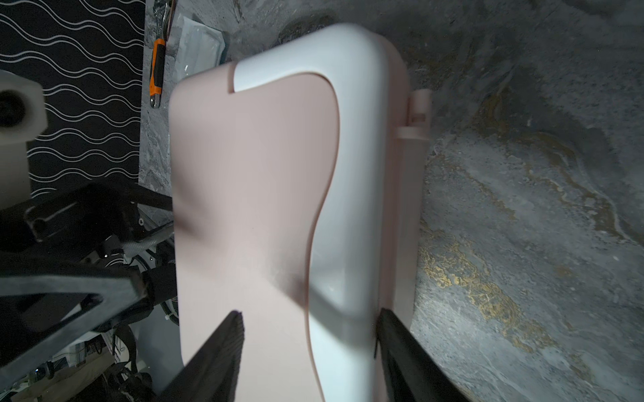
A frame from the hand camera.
Give the straight-line distance between the flat white gauze packet seen at (200, 46) and the tool tip.
A: 198.5cm
B: 42.2cm
C: 430.3cm
D: 91.6cm
B
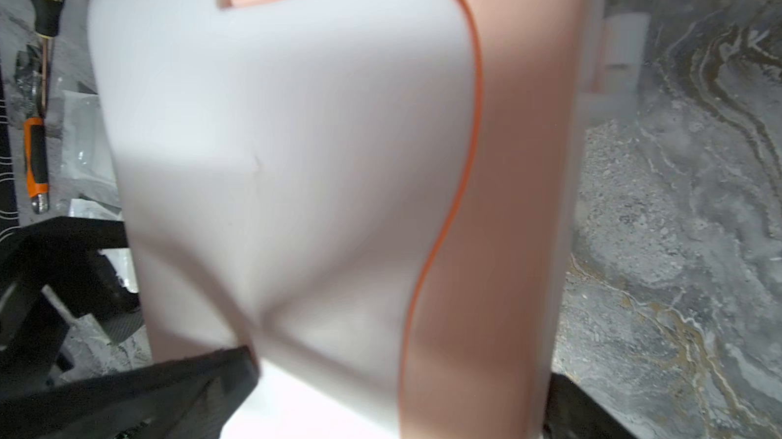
Give the straight-line distance between the blurred lid seen at (287, 149) and the tool tip.
A: 7.0cm
B: 3.4cm
C: 1.6cm
D: 0.8cm
A
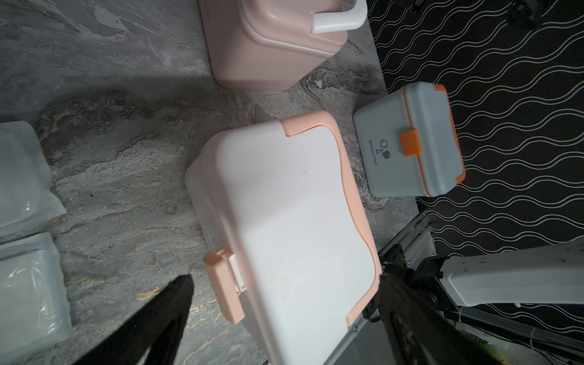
Give the straight-line distance between the white kit seen at (284, 205) and the tool tip.
A: 8.7cm
B: 13.2cm
A
